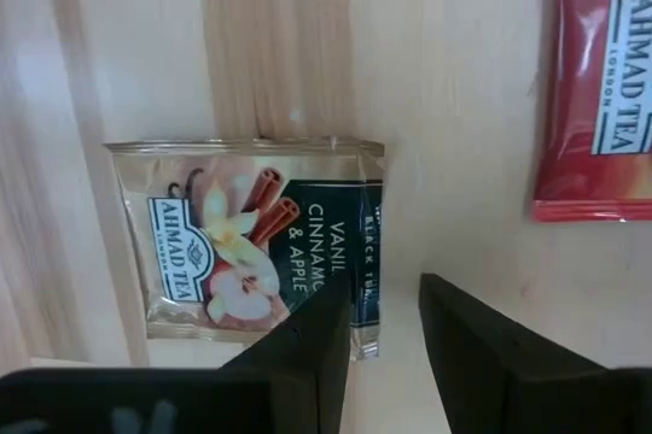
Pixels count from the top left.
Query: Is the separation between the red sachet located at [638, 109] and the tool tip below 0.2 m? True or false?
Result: true
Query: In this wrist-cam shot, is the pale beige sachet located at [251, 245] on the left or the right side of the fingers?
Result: left
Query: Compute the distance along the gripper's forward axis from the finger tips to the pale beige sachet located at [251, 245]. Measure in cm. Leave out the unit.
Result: 0.5
